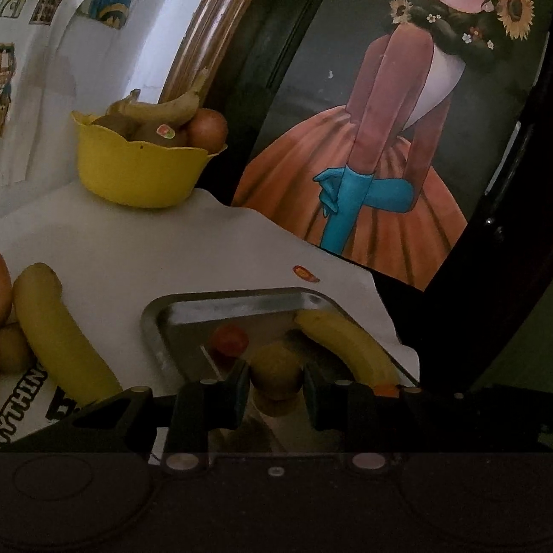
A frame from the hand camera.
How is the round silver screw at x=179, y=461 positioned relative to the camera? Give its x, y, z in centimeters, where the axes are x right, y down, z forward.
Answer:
-2.0, 3.5, 5.7
